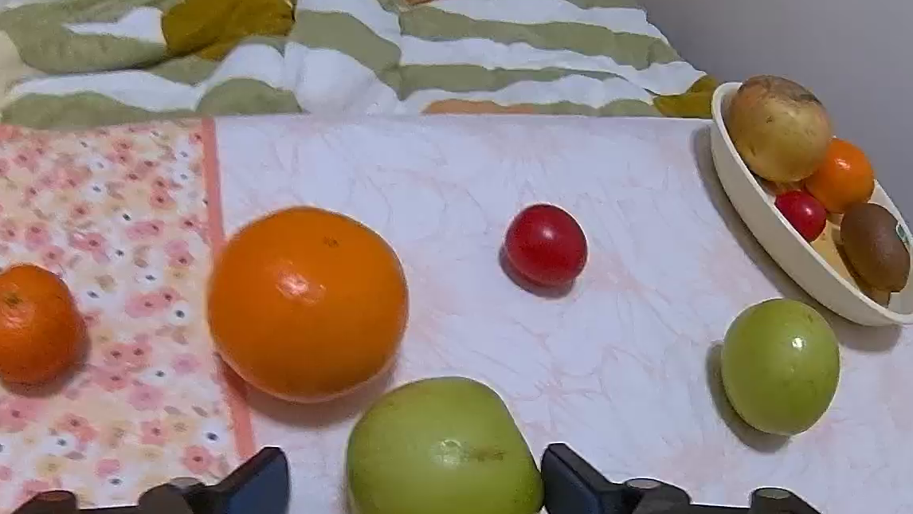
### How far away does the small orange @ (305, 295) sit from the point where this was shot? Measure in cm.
15.2 cm

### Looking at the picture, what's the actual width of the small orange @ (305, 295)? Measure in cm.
5.6 cm

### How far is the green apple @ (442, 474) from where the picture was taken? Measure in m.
0.129 m

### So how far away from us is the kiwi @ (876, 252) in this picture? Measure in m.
0.288 m

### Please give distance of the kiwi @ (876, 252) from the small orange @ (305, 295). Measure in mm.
344 mm

